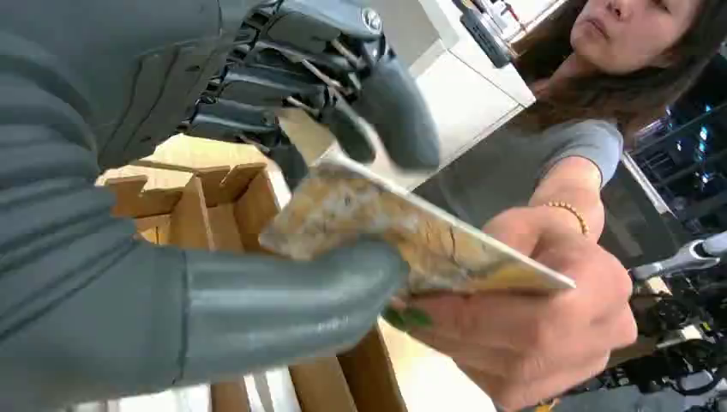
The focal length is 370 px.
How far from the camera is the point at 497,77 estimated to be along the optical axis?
1.392 ft

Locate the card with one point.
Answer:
(387,228)

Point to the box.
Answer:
[206,207]

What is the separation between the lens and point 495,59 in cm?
39.1

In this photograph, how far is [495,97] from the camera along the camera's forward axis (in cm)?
46.1
